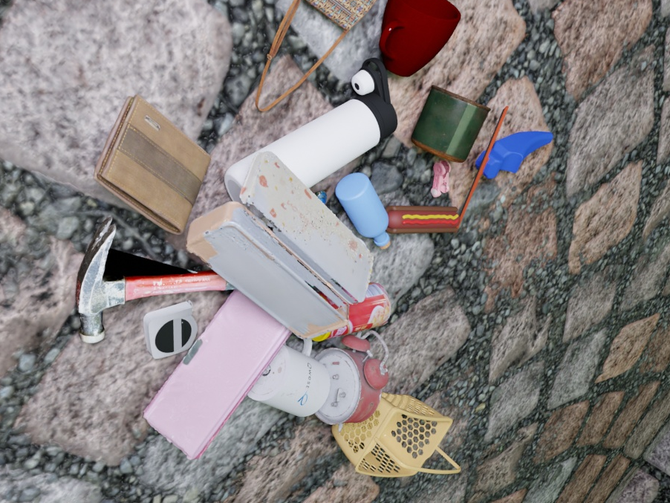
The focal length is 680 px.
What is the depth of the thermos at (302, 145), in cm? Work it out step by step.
Edges: (231, 199), (387, 77)
True size across the view ≈ 23.3 cm
Apparent size = √((387 - 231)² + (199 - 77)²) = 198 px
Depth = focal length · true size / apparent size = 680 · 23.3 / 198 = 80.0 cm
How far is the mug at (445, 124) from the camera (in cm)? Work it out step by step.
Edges: (462, 96), (436, 156)
True size across the view ≈ 8.9 cm
Apparent size = √((462 - 436)² + (156 - 96)²) = 65 px
Depth = focal length · true size / apparent size = 680 · 8.9 / 65 = 93.1 cm
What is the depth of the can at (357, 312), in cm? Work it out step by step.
Edges: (316, 342), (378, 283)
True size across the view ≈ 12.1 cm
Apparent size = √((378 - 316)² + (342 - 283)²) = 86 px
Depth = focal length · true size / apparent size = 680 · 12.1 / 86 = 95.7 cm
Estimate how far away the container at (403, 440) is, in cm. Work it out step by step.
Edges: (331, 428), (449, 428)
True size across the view ≈ 19.6 cm
Apparent size = 449 - 331 = 118 px
Depth = focal length · true size / apparent size = 680 · 19.6 / 118 = 112.9 cm
